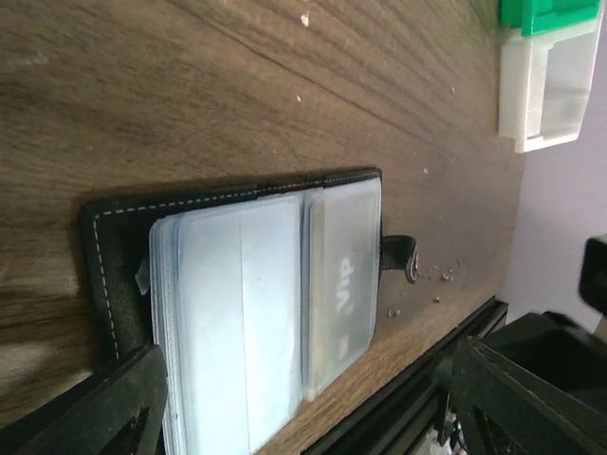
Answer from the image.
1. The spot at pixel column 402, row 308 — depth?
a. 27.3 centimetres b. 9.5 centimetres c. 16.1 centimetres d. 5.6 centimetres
a. 27.3 centimetres
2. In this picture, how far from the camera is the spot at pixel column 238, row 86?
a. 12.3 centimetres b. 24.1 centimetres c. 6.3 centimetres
a. 12.3 centimetres
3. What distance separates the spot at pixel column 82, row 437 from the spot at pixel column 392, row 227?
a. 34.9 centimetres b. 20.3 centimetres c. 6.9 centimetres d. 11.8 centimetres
b. 20.3 centimetres
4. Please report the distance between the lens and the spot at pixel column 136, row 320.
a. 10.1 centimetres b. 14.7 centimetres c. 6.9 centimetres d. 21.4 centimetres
a. 10.1 centimetres
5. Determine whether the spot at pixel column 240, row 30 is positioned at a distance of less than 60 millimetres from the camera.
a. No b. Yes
a. No
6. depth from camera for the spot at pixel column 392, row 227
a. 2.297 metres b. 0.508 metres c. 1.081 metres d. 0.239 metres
d. 0.239 metres
